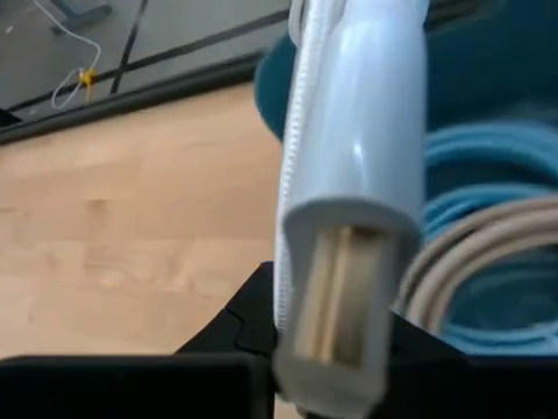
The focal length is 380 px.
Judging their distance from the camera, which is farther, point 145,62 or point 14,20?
point 14,20

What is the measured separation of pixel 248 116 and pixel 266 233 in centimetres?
12.3

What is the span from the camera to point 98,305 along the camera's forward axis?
35.1 centimetres

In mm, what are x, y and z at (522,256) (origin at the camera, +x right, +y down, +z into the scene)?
(118, 23, 189)

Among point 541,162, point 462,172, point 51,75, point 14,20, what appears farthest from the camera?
point 14,20

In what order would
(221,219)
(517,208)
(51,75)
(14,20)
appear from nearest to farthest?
(517,208) → (221,219) → (51,75) → (14,20)

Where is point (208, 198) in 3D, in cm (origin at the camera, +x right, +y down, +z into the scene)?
(-6.5, -1.0, 34.0)

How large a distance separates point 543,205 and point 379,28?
0.486 feet

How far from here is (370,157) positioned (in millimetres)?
56

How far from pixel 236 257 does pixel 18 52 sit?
3.758 m

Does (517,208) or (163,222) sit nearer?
(517,208)

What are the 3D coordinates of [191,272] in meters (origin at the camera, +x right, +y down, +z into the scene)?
(-0.075, 0.054, 0.316)

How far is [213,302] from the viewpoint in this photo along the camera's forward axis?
29.5 cm

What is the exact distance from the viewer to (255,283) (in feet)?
0.289

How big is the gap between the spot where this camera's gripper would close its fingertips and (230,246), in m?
0.204

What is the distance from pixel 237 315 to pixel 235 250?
23.7 centimetres

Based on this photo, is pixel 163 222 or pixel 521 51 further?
pixel 163 222

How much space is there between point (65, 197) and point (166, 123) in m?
0.165

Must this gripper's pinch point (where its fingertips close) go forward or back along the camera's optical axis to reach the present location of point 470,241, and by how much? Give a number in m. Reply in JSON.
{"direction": "forward", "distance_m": 0.064}

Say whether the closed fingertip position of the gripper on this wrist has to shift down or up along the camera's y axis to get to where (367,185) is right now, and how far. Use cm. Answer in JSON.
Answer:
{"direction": "up", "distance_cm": 2.3}

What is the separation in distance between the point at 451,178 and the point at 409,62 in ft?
0.602

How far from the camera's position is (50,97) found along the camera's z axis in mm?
2461

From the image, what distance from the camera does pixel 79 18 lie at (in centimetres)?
261.6

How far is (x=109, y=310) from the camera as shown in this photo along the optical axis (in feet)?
1.120

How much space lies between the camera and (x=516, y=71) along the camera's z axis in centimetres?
21.1

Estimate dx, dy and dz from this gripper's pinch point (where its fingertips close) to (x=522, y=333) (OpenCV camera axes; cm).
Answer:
(10.2, 3.4, 5.8)

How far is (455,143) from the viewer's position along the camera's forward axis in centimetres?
22.2
